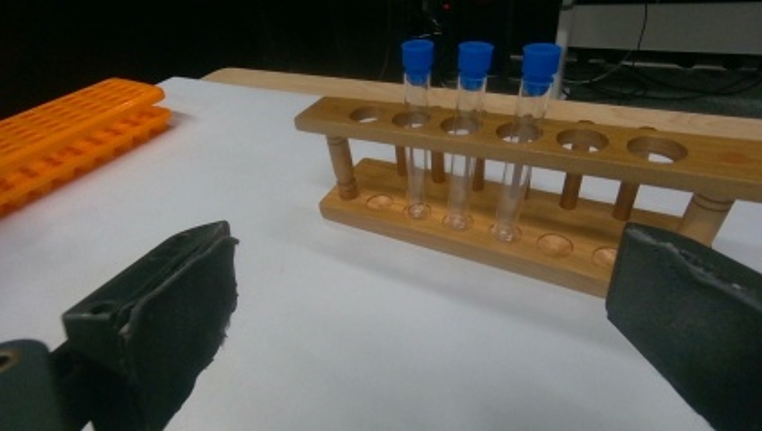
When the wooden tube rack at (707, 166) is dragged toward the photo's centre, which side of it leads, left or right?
left
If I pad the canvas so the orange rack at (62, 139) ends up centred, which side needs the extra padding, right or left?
left
